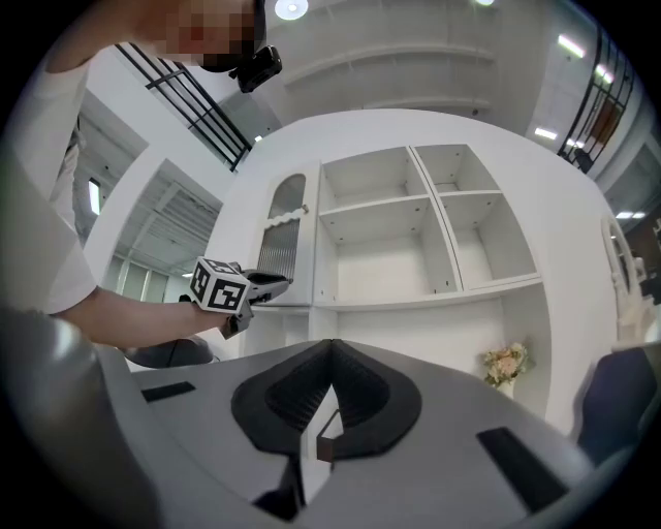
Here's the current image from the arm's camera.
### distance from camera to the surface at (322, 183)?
648 mm

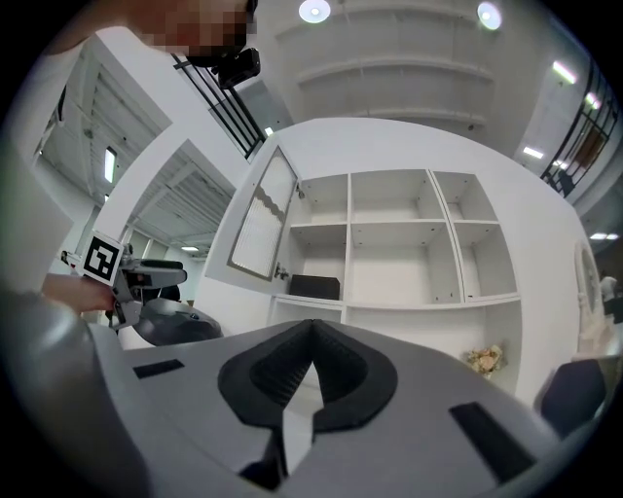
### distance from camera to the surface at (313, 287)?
603 mm

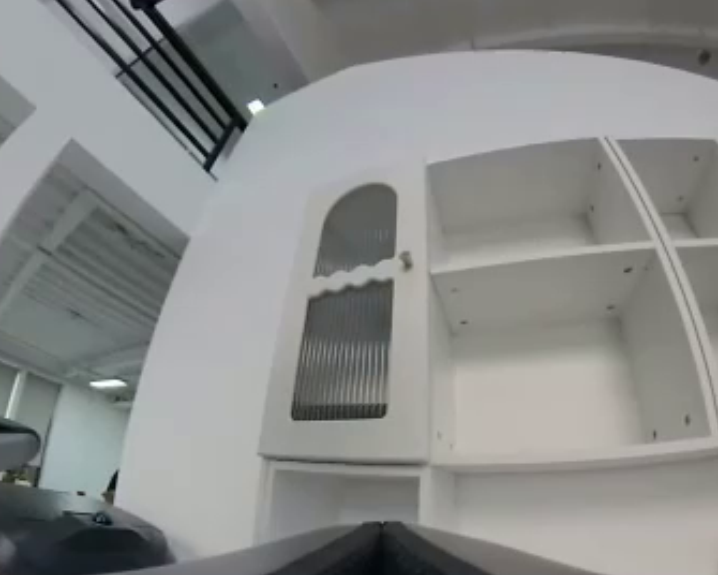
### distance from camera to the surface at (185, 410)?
1024 mm

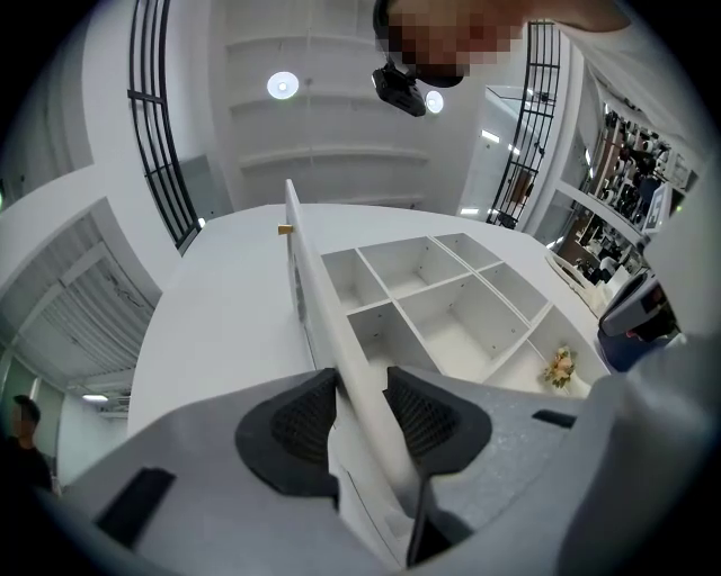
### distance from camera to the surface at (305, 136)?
3101 mm

